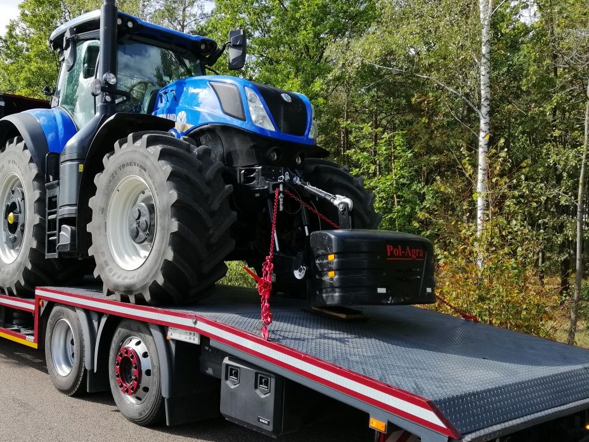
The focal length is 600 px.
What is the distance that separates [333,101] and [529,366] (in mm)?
17568

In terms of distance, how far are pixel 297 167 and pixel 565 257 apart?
51.6 ft

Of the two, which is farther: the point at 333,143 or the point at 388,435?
the point at 333,143

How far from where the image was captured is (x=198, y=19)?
994 inches

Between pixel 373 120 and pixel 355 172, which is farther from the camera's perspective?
pixel 373 120

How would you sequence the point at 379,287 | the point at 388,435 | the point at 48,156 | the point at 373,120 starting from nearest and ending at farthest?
the point at 388,435, the point at 379,287, the point at 48,156, the point at 373,120

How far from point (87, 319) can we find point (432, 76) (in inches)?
462

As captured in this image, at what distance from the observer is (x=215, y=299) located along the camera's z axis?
5394mm

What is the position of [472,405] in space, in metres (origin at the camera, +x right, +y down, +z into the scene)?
(0.85, 0.89, 2.93)

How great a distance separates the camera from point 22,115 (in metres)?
6.60

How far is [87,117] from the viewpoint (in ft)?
21.0

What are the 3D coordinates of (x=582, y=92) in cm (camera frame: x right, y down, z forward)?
(546, -242, 1204)

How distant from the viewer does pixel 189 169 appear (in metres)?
4.59

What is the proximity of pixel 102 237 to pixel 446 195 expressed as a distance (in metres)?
12.3

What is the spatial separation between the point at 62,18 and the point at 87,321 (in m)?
20.6

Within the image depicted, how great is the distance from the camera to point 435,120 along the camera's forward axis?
18565 mm

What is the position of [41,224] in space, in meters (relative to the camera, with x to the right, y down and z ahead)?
(-2.61, 0.04, 6.07)

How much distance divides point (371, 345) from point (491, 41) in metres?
13.0

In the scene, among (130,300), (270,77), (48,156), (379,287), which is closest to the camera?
(379,287)

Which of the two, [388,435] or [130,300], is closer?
[388,435]

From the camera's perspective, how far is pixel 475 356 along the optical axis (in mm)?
3876

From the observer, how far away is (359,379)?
3.05 meters

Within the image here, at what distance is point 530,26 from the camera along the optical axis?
14997mm
